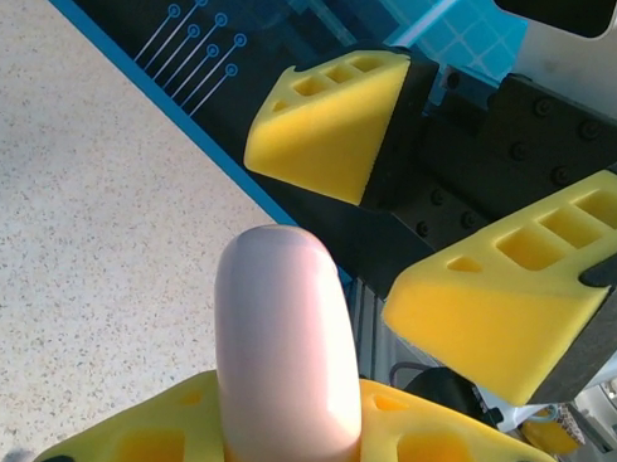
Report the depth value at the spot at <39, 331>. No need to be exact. 13in.
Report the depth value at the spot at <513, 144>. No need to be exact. 6in.
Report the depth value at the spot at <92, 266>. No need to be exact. 16in.
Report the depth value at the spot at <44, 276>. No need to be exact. 14in.
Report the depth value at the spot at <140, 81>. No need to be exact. 27in.
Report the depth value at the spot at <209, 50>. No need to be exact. 27in.
